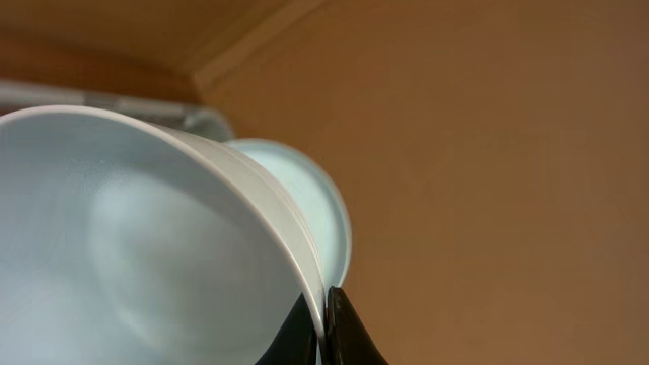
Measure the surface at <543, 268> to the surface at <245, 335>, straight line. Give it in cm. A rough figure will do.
about 37 centimetres
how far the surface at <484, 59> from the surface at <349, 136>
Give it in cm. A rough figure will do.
about 18 centimetres
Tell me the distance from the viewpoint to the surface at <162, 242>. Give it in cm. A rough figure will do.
about 12 centimetres
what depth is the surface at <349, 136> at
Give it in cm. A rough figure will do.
about 44 centimetres
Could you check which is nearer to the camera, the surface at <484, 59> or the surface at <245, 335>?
the surface at <245, 335>
